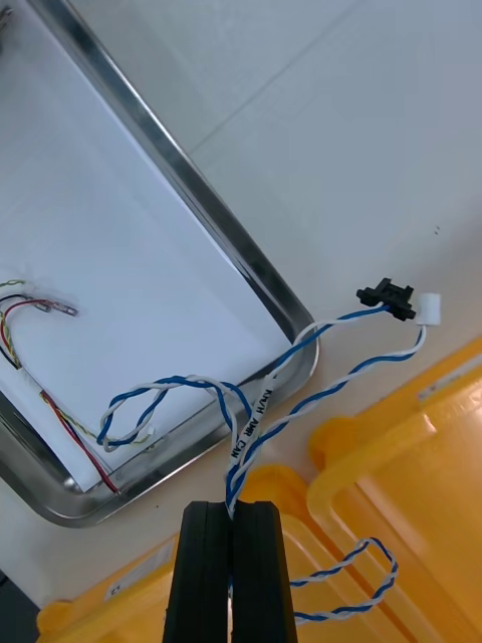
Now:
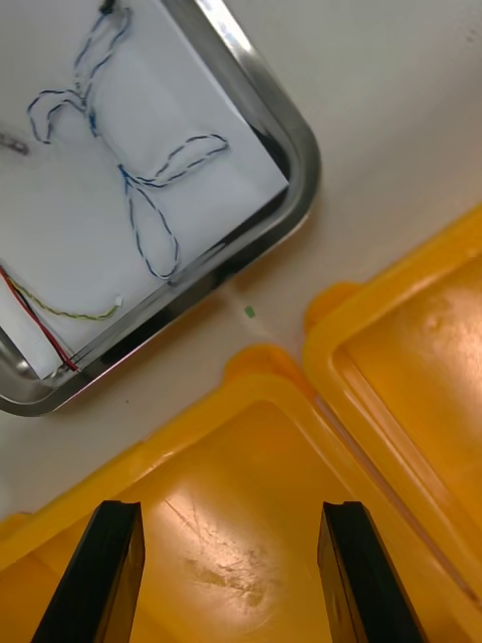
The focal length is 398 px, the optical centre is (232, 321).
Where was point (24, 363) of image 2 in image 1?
[71, 480]
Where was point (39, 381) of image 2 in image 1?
[86, 496]
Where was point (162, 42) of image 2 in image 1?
[187, 235]
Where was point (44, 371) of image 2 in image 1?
[87, 486]
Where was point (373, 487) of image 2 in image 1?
[369, 601]
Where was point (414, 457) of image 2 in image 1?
[407, 558]
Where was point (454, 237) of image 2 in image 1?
[423, 415]
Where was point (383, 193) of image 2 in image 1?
[370, 345]
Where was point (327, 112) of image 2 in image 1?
[322, 284]
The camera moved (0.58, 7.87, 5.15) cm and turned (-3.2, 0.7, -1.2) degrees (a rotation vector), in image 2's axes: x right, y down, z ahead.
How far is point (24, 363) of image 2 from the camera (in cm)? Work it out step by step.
Same point in image 1: (71, 480)
Lens distortion: small
Without the rotation = (71, 480) rotated by (3.2, -0.7, 1.2) degrees = (66, 452)
Disparity in y = 452 − 363 = 89 px
Pixels from centre = 452 − 321 = 131 px
Depth = (focal length × move down − pixels from centre × move ahead) ÷ disparity = (398 × 7.87 − 131 × 5.15) ÷ 89 = (3132.26 − 674.65) ÷ 89 = 2457.61 ÷ 89 = 27.6 cm
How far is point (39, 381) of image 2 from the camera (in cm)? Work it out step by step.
Same point in image 1: (86, 496)
Lens distortion: small
Without the rotation = (86, 496) rotated by (3.2, -0.7, 1.2) degrees = (80, 468)
Disparity in y = 468 − 381 = 87 px
Pixels from centre = 468 − 321 = 147 px
Depth = (focal length × move down − pixels from centre × move ahead) ÷ disparity = (398 × 7.87 − 147 × 5.15) ÷ 87 = (3132.26 − 757.05) ÷ 87 = 2375.21 ÷ 87 = 27.3 cm
